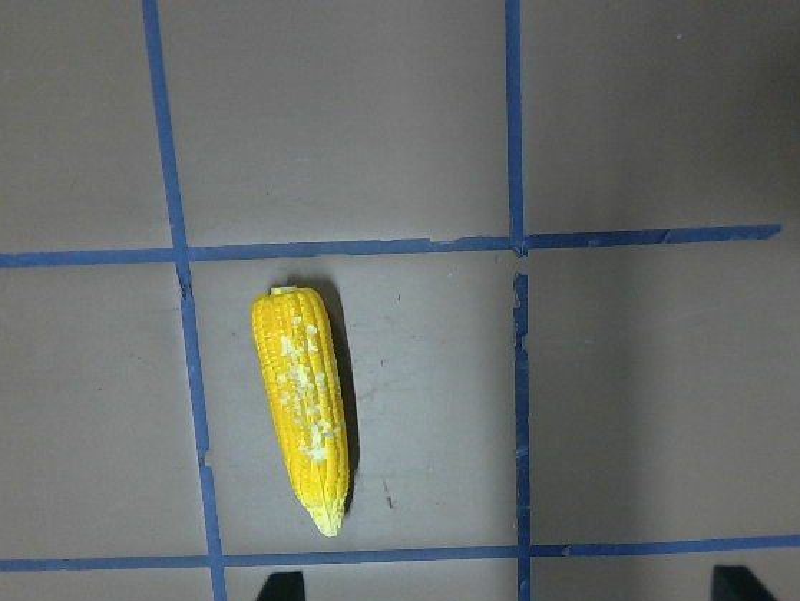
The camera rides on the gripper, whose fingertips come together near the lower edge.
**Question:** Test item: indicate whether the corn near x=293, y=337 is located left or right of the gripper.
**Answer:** left

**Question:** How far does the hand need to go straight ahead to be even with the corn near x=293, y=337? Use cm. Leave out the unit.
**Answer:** 29

